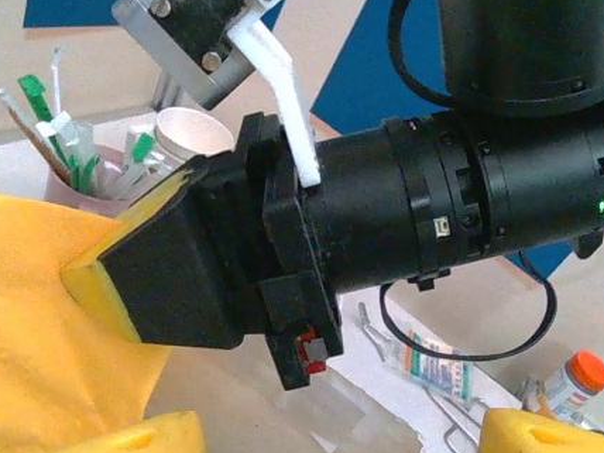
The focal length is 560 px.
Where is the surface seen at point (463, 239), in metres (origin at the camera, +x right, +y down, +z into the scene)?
(0.053, 0.004, 0.181)

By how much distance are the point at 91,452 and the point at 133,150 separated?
417 mm

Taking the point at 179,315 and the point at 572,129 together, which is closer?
the point at 572,129

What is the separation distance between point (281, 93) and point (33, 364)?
14.3cm

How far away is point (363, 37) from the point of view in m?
0.768

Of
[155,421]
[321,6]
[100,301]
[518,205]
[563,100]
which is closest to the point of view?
[155,421]

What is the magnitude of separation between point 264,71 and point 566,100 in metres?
0.087

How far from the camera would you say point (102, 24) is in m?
0.757

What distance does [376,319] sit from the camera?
2.414 feet

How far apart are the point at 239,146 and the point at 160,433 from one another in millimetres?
134

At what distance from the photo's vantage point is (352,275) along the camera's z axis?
0.613 ft

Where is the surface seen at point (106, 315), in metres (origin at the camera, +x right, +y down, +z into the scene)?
(-0.069, 0.032, 0.201)

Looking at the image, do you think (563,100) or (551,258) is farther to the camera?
(551,258)

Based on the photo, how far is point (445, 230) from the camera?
0.178 meters

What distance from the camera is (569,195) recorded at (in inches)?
6.82

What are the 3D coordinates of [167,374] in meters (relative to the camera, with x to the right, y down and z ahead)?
(-0.073, 0.080, 0.304)

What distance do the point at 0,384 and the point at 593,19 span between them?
0.231m

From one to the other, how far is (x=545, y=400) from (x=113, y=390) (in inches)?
25.02

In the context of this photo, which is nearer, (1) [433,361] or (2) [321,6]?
(1) [433,361]

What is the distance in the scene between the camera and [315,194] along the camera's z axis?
0.180 meters

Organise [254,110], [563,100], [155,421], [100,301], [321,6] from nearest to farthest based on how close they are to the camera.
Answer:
[155,421], [563,100], [100,301], [321,6], [254,110]

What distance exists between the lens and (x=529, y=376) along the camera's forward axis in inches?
30.73

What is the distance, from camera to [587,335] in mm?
729
